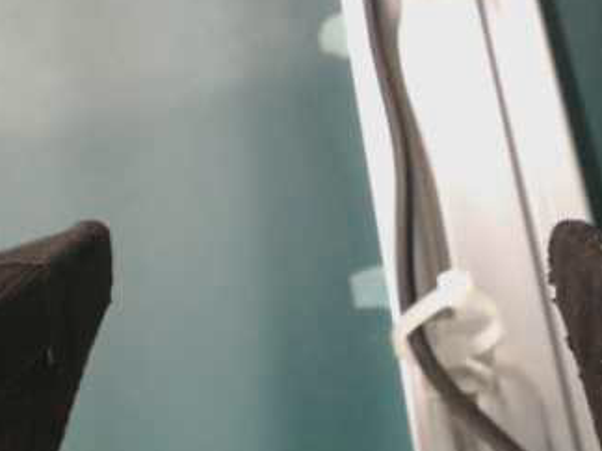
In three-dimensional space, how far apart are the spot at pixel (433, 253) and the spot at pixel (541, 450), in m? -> 0.064 m.
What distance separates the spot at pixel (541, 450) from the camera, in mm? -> 312 mm.
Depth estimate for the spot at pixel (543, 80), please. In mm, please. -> 369 mm.
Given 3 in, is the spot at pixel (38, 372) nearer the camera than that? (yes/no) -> No.
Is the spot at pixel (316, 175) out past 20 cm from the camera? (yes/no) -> Yes.
